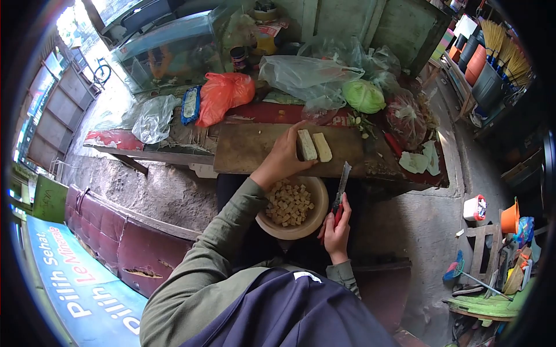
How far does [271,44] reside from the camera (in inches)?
23.06

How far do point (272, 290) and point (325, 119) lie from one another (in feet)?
1.599

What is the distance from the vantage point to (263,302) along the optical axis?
0.187m

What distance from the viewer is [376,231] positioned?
105.4cm

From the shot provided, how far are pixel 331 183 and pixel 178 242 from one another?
2.312ft

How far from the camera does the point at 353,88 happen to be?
0.489 meters

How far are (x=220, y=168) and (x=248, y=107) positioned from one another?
0.766ft

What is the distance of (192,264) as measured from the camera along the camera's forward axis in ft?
0.852

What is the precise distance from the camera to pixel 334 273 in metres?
0.390

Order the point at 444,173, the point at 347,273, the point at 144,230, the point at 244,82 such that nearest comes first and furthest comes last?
the point at 347,273 < the point at 244,82 < the point at 444,173 < the point at 144,230

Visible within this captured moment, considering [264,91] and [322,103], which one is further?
[264,91]

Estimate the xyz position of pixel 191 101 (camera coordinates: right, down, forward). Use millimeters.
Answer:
(-313, -256, 514)

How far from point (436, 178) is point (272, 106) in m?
0.673

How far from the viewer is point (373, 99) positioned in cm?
47.7

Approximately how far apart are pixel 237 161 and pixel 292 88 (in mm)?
296

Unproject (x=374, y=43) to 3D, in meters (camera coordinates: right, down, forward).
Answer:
(0.443, -0.643, 0.594)

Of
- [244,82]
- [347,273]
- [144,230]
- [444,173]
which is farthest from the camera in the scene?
[144,230]

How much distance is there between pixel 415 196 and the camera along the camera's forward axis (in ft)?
3.729

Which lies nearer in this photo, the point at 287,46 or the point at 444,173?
the point at 444,173

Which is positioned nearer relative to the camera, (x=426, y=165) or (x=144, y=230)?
(x=426, y=165)

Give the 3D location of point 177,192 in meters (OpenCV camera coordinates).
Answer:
(-0.788, 0.127, 1.149)

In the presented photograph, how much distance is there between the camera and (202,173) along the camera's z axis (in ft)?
3.156

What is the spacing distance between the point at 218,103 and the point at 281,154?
0.887ft
